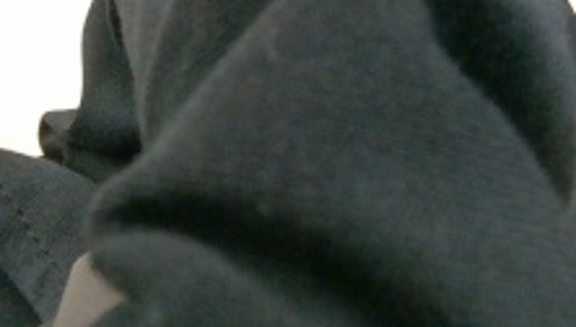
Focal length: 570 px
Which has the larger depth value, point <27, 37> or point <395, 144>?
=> From the camera's viewpoint, the farther of point <27, 37> and point <395, 144> is point <27, 37>.
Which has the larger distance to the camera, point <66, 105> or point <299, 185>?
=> In terms of distance to the camera, between point <66, 105> and point <299, 185> the larger belongs to point <66, 105>.
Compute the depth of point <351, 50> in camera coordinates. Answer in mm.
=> The depth of point <351, 50> is 63 mm.
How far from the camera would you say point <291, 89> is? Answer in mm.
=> Point <291, 89> appears at a camera distance of 63 mm.
